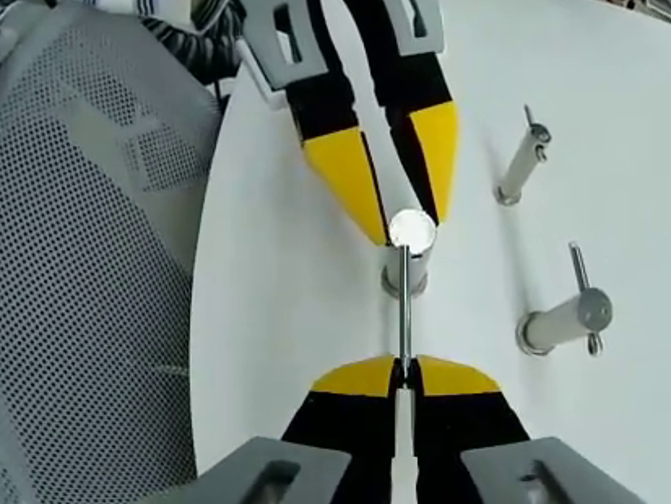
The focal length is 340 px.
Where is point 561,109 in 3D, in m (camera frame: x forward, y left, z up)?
(0.225, -0.187, 0.116)

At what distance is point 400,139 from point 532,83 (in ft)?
0.675

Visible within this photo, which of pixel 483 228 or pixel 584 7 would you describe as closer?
pixel 483 228

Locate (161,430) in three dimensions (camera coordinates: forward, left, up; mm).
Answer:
(189, 120, -122)

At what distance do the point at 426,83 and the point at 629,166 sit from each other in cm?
21.6

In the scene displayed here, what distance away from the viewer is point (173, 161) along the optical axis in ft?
0.770

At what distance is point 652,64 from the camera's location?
24.1 centimetres

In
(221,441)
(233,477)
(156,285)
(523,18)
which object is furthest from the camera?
(523,18)

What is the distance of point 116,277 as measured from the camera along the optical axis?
0.189 metres

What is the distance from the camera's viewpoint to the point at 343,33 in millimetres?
287

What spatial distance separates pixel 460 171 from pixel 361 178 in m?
0.121

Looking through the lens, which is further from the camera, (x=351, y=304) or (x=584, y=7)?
(x=584, y=7)

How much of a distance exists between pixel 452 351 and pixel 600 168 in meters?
0.182

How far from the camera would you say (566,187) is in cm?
19.9

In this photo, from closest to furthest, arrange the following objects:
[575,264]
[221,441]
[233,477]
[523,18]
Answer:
[233,477], [575,264], [221,441], [523,18]

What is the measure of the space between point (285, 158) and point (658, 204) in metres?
0.296

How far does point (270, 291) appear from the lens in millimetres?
199

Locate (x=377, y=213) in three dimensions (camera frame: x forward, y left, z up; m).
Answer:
(0.125, -0.015, 0.014)

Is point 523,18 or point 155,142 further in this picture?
point 523,18

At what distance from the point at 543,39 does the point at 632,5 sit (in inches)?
73.64

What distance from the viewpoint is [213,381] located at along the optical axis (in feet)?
0.598

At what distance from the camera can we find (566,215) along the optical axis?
7.53 inches

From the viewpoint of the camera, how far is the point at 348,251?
0.664 ft
